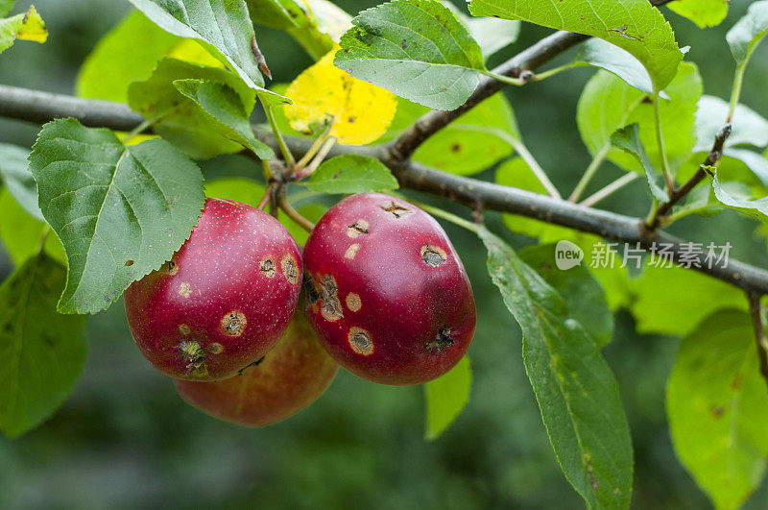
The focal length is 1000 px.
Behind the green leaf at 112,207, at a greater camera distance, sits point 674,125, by 135 millimeters.
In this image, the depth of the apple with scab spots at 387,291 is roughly 350 millimeters.
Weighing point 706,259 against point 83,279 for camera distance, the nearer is point 83,279.
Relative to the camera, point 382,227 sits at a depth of 360 millimeters.
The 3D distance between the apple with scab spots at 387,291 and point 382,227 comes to 25 millimeters.
